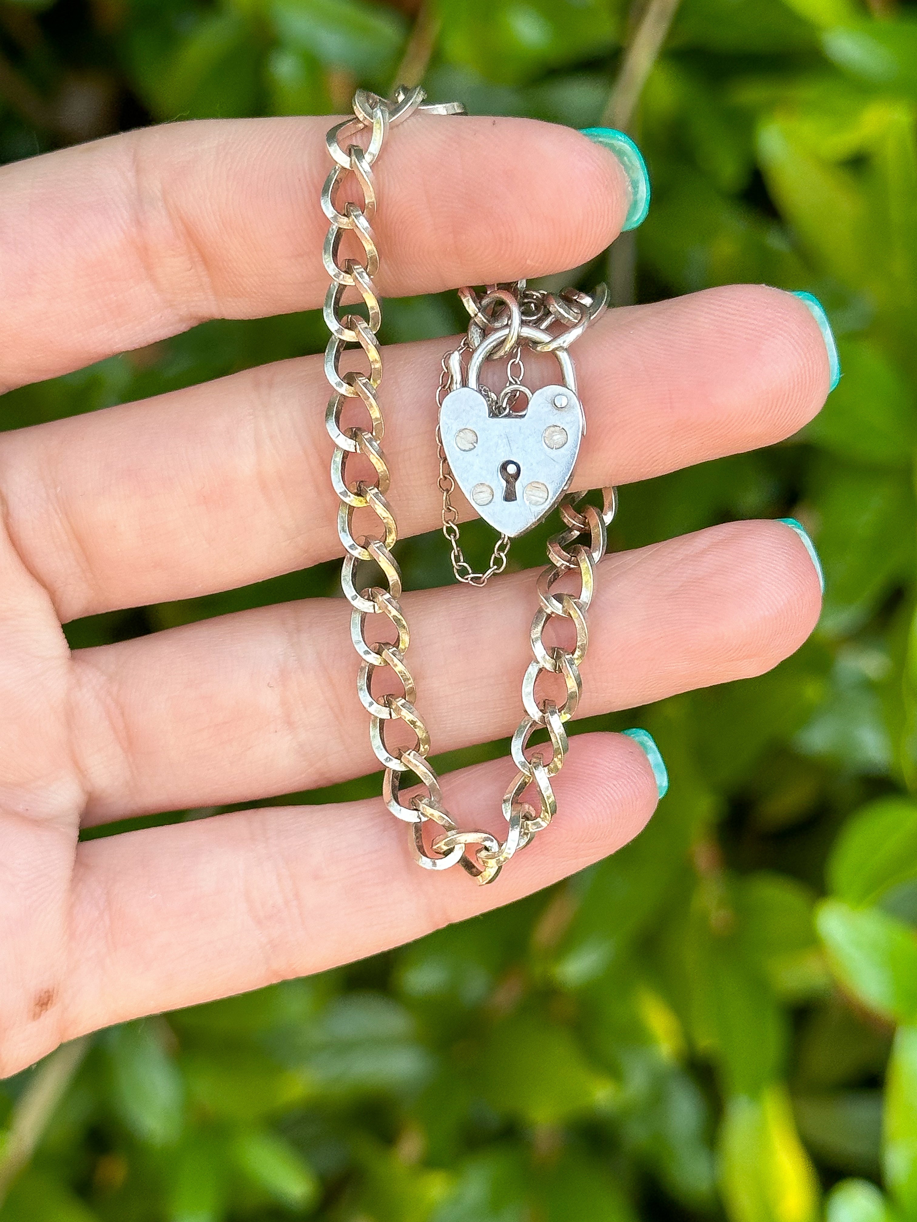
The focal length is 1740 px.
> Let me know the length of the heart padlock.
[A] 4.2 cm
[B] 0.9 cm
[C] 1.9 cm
[C] 1.9 cm
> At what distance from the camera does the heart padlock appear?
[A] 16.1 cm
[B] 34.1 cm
[A] 16.1 cm
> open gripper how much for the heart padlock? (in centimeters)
1.3 cm
